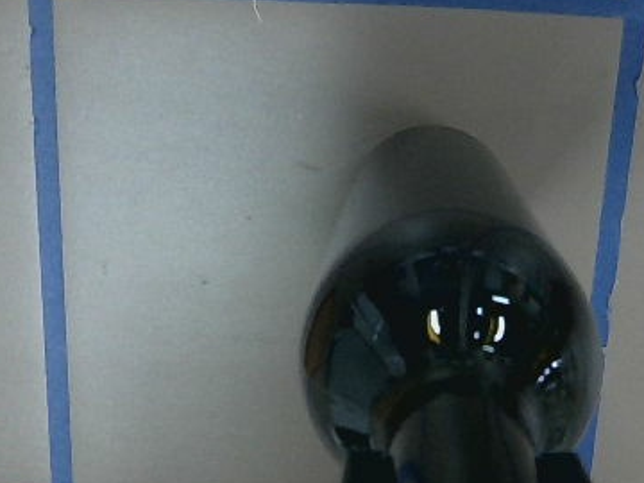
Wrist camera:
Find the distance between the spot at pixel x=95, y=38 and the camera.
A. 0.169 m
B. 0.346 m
B
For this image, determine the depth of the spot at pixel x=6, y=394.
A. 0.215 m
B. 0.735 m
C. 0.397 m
C
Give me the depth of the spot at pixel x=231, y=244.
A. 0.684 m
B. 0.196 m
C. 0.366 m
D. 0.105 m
C
